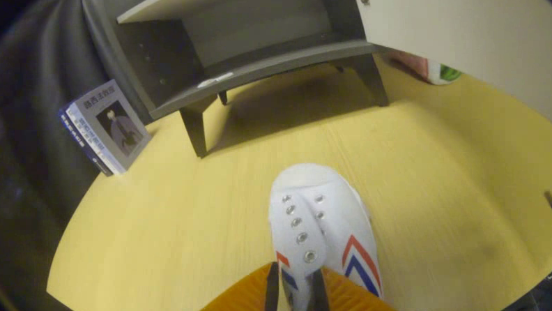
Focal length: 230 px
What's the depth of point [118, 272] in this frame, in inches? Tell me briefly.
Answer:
Roughly 9.5 in from the viewpoint.
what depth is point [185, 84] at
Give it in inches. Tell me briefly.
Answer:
I'd say 16.8 in.
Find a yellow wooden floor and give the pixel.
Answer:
[182, 231]
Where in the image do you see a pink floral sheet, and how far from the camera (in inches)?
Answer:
This image doesn't seem to have a pink floral sheet in it.
